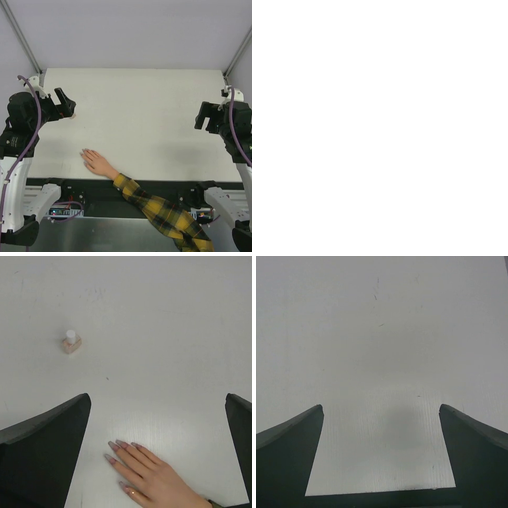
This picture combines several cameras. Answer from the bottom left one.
Measured along the approach axis, the fingertips are short of the small bottle at (71,342) by 0.238 m.
The horizontal offset in the image from the tool tip to the small bottle at (71,342) is 0.167 m to the left.
